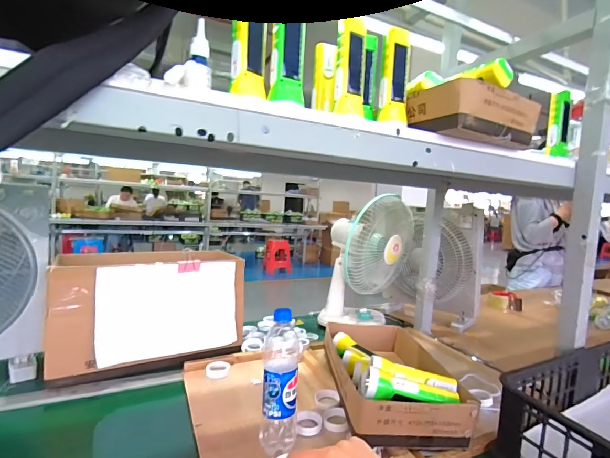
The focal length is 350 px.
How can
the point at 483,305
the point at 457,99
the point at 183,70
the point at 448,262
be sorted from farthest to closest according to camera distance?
the point at 483,305
the point at 448,262
the point at 457,99
the point at 183,70

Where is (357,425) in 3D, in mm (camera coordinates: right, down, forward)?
(89, 320, 565)

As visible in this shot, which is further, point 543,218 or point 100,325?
point 543,218

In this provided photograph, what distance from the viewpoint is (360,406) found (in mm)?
571

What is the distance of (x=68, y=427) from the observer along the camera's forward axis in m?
0.789

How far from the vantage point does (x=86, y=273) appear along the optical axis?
0.798 meters

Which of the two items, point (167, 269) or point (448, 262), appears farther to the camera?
point (448, 262)

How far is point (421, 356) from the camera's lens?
83.3 centimetres

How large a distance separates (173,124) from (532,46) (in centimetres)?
85.6

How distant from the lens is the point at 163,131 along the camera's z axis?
401 mm

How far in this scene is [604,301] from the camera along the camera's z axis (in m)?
1.478

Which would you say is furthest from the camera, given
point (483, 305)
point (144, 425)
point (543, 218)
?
point (543, 218)

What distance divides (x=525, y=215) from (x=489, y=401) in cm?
164.3

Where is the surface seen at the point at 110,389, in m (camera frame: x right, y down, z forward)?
(-0.415, 0.348, 0.797)

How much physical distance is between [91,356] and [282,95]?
704 millimetres

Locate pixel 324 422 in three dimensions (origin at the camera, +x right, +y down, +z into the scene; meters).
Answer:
(0.041, 0.363, 0.656)

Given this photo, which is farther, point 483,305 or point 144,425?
point 483,305

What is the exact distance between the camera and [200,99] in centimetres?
41.4

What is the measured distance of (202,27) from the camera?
1.468 ft

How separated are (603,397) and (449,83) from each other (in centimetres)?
75.3

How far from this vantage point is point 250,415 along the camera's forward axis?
66.4 centimetres

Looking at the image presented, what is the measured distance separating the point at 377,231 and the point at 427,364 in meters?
0.482

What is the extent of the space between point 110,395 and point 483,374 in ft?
2.912
